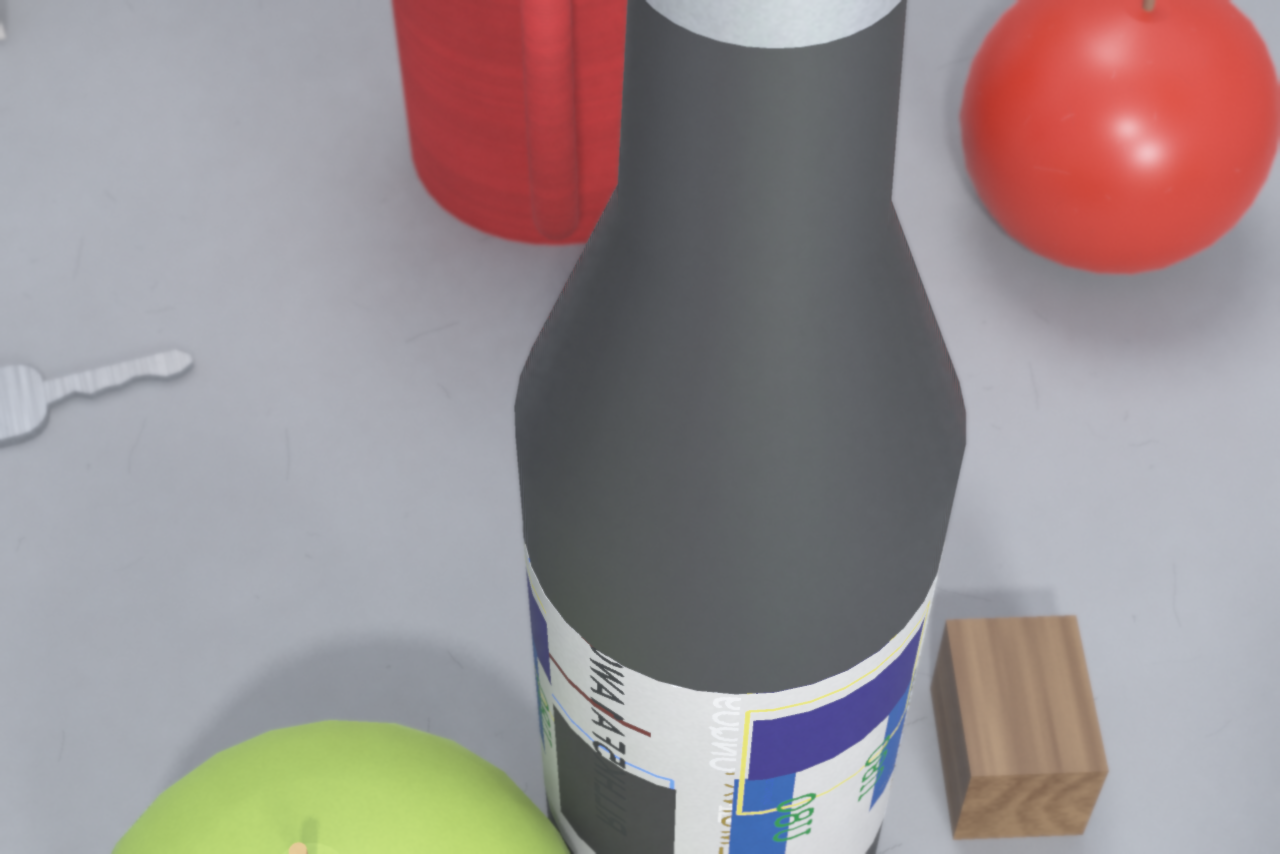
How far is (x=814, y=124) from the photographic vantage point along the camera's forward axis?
0.647 feet

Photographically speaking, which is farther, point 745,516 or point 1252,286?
point 1252,286

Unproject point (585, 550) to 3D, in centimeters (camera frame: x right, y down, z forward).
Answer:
(-0.7, 1.6, 24.4)

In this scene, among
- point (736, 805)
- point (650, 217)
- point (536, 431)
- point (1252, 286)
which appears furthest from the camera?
point (1252, 286)

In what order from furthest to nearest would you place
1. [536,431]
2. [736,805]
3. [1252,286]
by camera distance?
[1252,286] → [736,805] → [536,431]

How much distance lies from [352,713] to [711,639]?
0.16 m

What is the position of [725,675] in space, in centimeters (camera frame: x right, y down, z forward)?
(1.1, 3.2, 25.4)

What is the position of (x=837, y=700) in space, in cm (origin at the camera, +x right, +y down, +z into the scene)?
(2.7, 3.7, 26.5)

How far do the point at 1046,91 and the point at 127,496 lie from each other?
21.6 centimetres

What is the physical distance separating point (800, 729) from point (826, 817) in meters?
0.03

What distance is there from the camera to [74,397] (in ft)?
1.42

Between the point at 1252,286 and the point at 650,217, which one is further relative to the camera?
the point at 1252,286

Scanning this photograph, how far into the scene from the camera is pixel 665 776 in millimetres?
279

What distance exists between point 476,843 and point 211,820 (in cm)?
4.0

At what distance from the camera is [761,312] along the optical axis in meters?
0.22

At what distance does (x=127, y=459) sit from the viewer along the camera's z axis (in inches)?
16.71

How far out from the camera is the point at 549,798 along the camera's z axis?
326 mm

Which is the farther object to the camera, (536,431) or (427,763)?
(427,763)

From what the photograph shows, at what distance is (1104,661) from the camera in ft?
1.29

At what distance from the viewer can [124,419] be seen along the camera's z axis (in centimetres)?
43.1

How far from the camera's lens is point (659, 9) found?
19.1 cm

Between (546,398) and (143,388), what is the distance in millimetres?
216

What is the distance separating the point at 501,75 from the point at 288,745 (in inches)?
6.90
